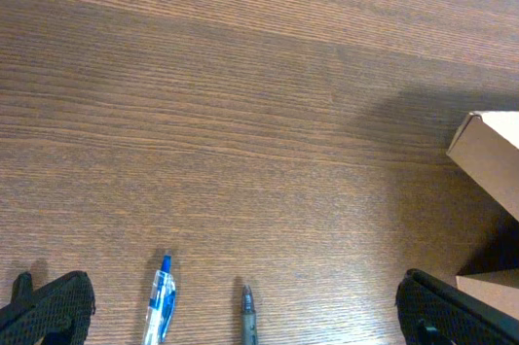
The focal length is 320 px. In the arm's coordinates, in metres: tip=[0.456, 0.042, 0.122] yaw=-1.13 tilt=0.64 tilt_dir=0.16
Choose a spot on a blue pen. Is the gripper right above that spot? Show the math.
Blue pen: pixel (162, 307)
Where the gripper would land: (211, 251)
Offset right in the image ≈ -0.032 m
Offset up in the image ≈ -0.035 m
Image right, in the arm's axes = (cos(yaw), sin(yaw)) = (cos(-1.13), sin(-1.13)) = (0.427, -0.904)
Image up, in the arm's axes = (-sin(yaw), cos(yaw)) = (0.904, 0.427)
Move = offset right × image right + offset up × image up = -0.032 × (0.427, -0.904) + (-0.035) × (0.904, 0.427) = (-0.045, 0.014) m
New position = tip + move = (0.456, 0.042) + (-0.045, 0.014) = (0.411, 0.056) m
Length of the move = √((-0.045)² + 0.014²) = 0.047 m
Lined up (within 0.02 m)? 0.047 ≥ 0.02, so no
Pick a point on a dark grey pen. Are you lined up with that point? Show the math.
Dark grey pen: pixel (250, 329)
Where the gripper would land: (211, 251)
Offset right in the image ≈ 0.027 m
Offset up in the image ≈ -0.053 m
Image right, in the arm's axes = (cos(yaw), sin(yaw)) = (cos(-1.13), sin(-1.13)) = (0.427, -0.904)
Image up, in the arm's axes = (-sin(yaw), cos(yaw)) = (0.904, 0.427)
Move = offset right × image right + offset up × image up = 0.027 × (0.427, -0.904) + (-0.053) × (0.904, 0.427) = (-0.036, -0.047) m
New position = tip + move = (0.456, 0.042) + (-0.036, -0.047) = (0.420, -0.005) m
Length of the move = √((-0.036)² + (-0.047)²) = 0.059 m
Lined up (within 0.02 m)? 0.059 ≥ 0.02, so no
